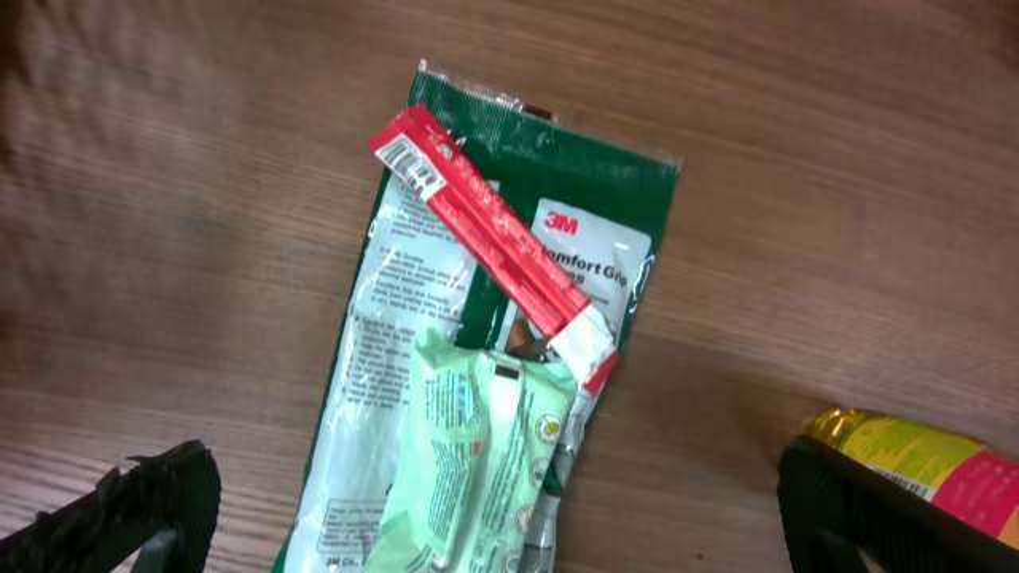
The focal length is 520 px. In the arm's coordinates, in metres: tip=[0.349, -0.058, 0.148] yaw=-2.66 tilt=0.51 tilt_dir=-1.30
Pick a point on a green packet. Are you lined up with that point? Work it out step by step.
Green packet: pixel (489, 398)
Spot straight below the gripper: (474, 379)
Offset right in the picture: about 0.006 m
Offset up in the picture: about -0.008 m
Picture right, in the arm's axes = (cos(yaw), sin(yaw)) = (cos(-2.66), sin(-2.66)) = (-0.886, -0.463)
Picture up, in the arm's axes = (-sin(yaw), cos(yaw)) = (0.463, -0.886)
Move = offset right * picture right + offset up * picture up = 0.006 * (-0.886, -0.463) + (-0.008) * (0.463, -0.886) = (-0.009, 0.004) m
Target = tip + move = (0.349, -0.058) + (-0.009, 0.004) = (0.340, -0.054) m
Distance to move = sqrt((-0.009)^2 + 0.004^2) = 0.010 m
Lined up (within 0.02 m)? 0.010 < 0.02, so yes
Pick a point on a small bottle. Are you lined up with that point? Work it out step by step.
Small bottle: pixel (946, 467)
Spot straight below the gripper: (474, 379)
Offset right in the picture: about 0.195 m
Offset up in the picture: about -0.034 m
Picture right, in the arm's axes = (cos(yaw), sin(yaw)) = (cos(-2.66), sin(-2.66)) = (-0.886, -0.463)
Picture up, in the arm's axes = (-sin(yaw), cos(yaw)) = (0.463, -0.886)
Move = offset right * picture right + offset up * picture up = 0.195 * (-0.886, -0.463) + (-0.034) * (0.463, -0.886) = (-0.189, -0.060) m
Target = tip + move = (0.349, -0.058) + (-0.189, -0.060) = (0.160, -0.118) m
Distance to move = sqrt((-0.189)^2 + (-0.060)^2) = 0.198 m
Lined up (within 0.02 m)? 0.198 >= 0.02, so no
